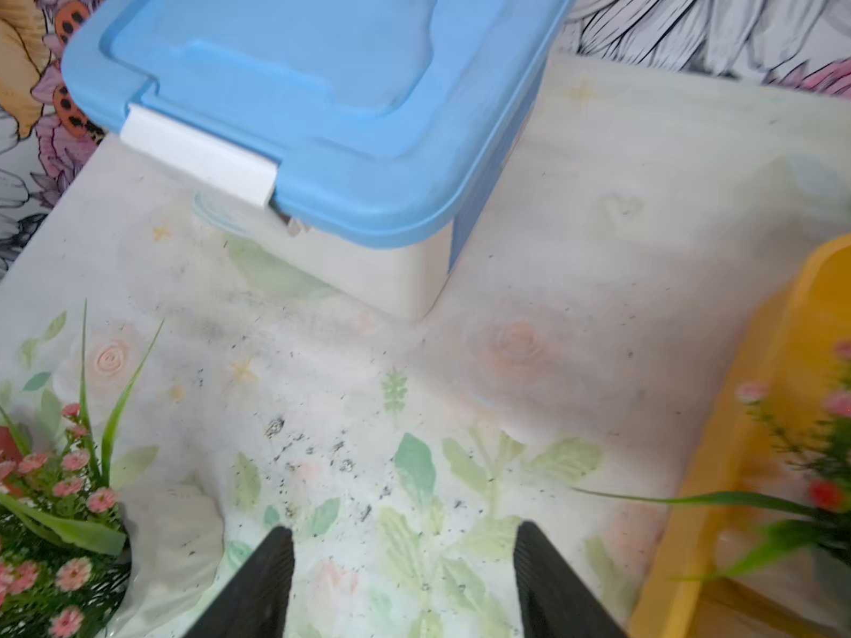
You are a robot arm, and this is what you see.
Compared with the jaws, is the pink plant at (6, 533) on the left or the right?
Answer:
Hmm, left.
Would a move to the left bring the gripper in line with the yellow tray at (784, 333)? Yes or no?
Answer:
no
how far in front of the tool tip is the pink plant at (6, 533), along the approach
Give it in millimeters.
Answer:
Roughly 44 millimeters ahead of the tips.
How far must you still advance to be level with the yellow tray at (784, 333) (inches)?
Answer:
5.0 inches.
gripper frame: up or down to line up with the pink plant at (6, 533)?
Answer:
Move the gripper down.
